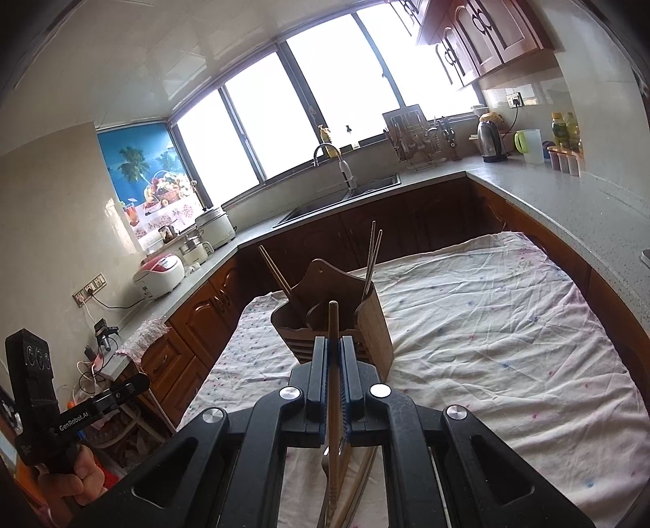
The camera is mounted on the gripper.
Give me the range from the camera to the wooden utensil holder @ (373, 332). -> Estimated at 32 centimeters.
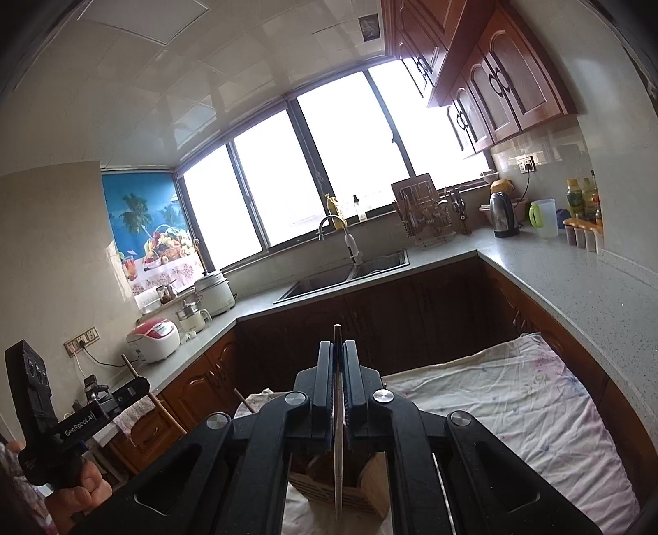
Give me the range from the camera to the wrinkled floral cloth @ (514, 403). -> Estimated at 33 centimeters.
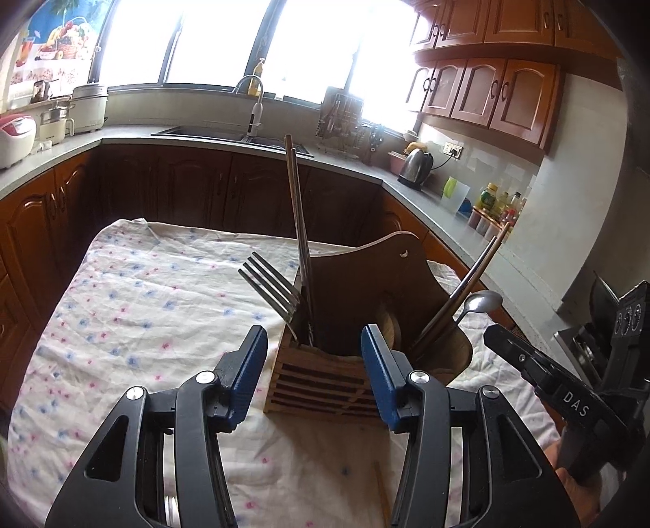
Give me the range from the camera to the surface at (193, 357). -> Estimated at 24 centimeters.
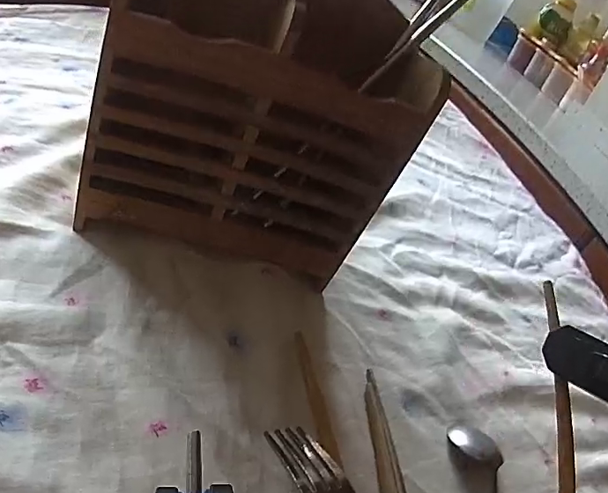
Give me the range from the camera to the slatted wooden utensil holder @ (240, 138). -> Estimated at 24 centimeters.
